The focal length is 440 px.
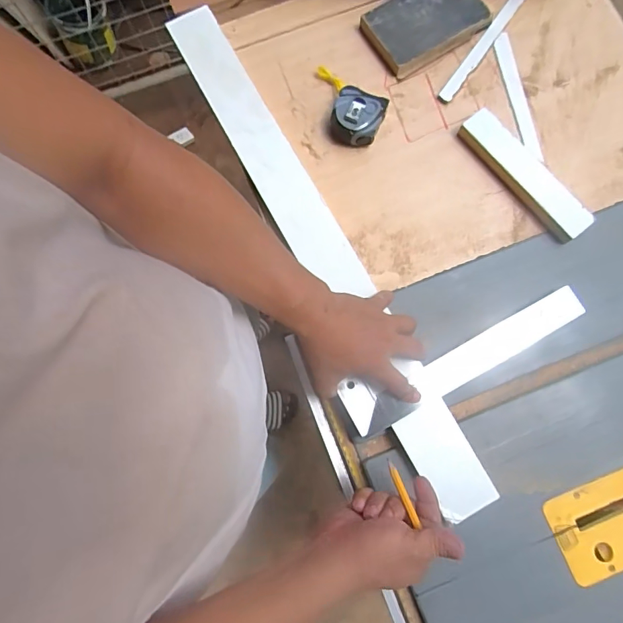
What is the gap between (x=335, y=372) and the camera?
45.8cm

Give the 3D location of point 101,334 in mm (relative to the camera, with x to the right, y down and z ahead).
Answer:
(-108, 12, 226)

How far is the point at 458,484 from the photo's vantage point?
48.6 cm

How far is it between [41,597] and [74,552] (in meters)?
0.018

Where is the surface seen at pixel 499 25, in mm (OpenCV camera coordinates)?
(262, -399, 605)

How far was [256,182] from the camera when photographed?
0.563m

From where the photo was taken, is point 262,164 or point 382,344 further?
point 262,164

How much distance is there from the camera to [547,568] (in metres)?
0.487

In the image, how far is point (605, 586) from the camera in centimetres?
48.3

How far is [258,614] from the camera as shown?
356 millimetres

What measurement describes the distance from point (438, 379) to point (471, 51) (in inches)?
17.73

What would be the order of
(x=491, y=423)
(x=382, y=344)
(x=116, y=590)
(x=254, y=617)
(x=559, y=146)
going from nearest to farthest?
(x=116, y=590), (x=254, y=617), (x=382, y=344), (x=491, y=423), (x=559, y=146)

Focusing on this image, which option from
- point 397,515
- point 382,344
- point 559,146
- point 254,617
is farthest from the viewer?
point 559,146

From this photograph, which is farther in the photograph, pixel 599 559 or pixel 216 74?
pixel 216 74

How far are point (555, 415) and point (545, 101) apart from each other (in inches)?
16.05

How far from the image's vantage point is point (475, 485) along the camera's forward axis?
0.487m

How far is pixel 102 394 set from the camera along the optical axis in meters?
0.217

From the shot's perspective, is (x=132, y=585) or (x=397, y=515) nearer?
(x=132, y=585)

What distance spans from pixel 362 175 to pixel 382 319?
0.685ft

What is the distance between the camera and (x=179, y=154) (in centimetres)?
32.8

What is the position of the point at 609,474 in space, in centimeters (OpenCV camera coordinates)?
(33.9, 18.6, 50.1)

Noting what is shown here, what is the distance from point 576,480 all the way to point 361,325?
0.310 meters

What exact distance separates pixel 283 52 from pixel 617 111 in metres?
0.456
